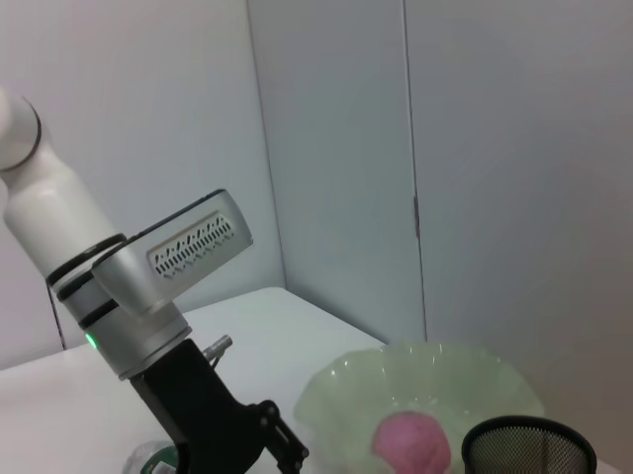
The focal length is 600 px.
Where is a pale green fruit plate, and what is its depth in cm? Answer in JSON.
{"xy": [458, 384], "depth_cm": 61.0}
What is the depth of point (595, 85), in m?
0.429
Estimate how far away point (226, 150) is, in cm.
94.2
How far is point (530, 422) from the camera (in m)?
0.419
